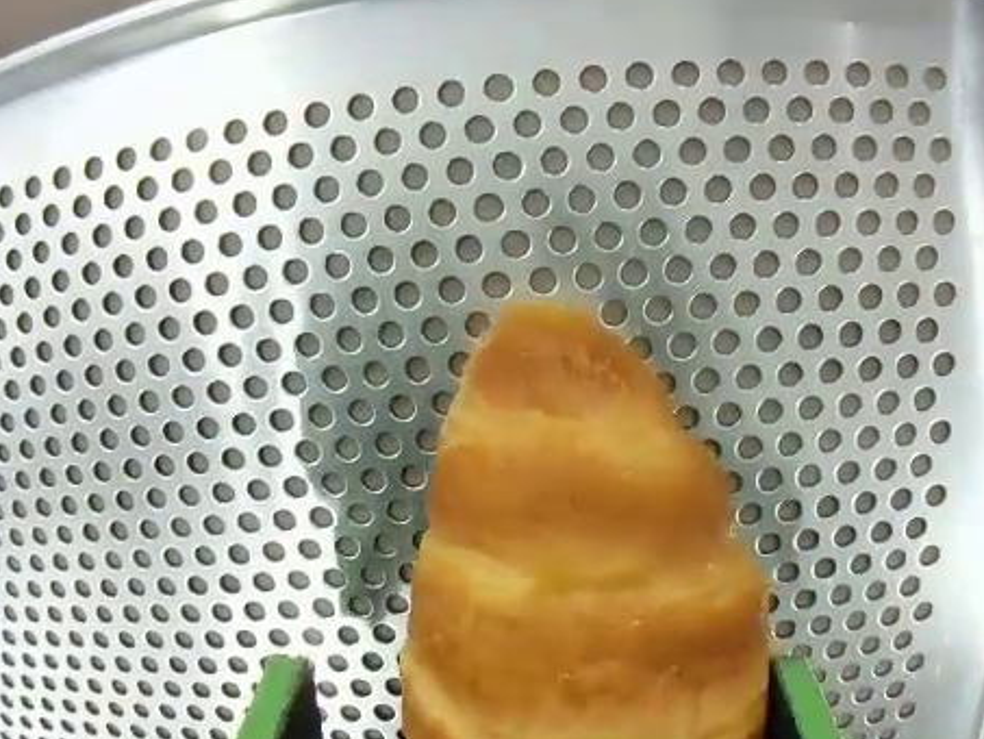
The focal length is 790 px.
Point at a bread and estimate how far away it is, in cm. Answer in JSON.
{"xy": [576, 614], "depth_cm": 11.4}
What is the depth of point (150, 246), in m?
0.140
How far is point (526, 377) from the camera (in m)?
0.117
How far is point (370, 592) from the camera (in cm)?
16.3
